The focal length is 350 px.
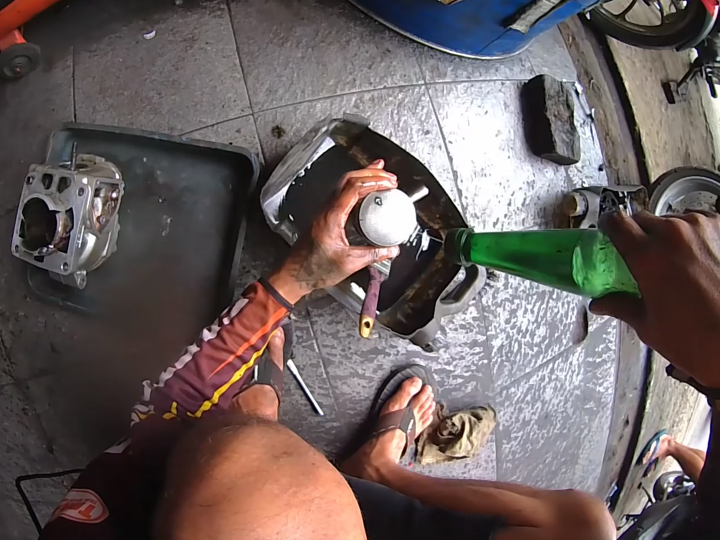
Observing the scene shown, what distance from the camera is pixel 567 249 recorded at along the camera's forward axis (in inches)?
7.91

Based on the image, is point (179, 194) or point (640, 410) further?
point (640, 410)

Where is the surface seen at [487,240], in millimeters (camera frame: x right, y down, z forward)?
(103, -24, 264)

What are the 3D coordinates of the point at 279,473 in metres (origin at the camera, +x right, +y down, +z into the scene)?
(-0.031, 0.083, 0.120)

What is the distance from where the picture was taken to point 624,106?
2.473ft

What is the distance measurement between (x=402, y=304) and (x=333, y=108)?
32.3 centimetres

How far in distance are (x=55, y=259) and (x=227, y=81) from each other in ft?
1.174

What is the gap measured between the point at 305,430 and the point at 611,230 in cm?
52.7

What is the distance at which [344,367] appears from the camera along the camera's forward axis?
537 mm

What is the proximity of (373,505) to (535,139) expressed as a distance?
66.9cm

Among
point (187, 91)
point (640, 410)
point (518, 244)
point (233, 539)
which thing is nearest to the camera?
point (233, 539)

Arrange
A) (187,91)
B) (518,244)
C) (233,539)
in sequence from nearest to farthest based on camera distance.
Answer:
1. (233,539)
2. (518,244)
3. (187,91)

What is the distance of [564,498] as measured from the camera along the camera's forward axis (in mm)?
240

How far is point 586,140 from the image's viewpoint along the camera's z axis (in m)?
0.649

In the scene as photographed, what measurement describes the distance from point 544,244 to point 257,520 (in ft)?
0.763

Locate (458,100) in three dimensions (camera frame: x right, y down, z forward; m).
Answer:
(0.181, -0.302, 0.550)

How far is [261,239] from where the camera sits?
0.489 m

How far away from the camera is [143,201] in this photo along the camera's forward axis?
0.425 meters

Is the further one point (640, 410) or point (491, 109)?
point (640, 410)

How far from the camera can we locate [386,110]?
0.517 metres

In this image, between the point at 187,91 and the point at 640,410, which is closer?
the point at 187,91

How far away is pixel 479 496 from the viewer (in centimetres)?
29.8

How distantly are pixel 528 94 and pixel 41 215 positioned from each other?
34.03 inches
